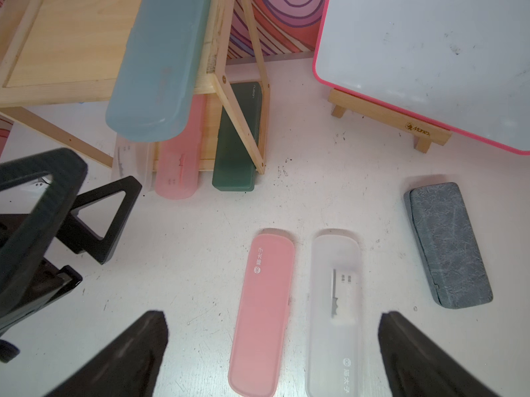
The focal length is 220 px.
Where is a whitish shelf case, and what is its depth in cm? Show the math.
Location: (133, 160)
Edge pixels: (113, 160), (153, 165)
Size in pixels = √((153 − 113)² + (165 − 160)²) = 40 px
True size ≈ 7.7 cm
Distance from the camera = focal length × true size ÷ size in pixels = 220 × 7.7 ÷ 40 = 42.4 cm
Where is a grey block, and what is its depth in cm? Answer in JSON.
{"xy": [449, 244], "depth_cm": 31.4}
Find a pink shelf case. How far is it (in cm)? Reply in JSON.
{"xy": [179, 164], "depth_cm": 40.6}
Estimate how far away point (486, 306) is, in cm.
31.3
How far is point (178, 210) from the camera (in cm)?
42.7
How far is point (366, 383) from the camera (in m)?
0.31
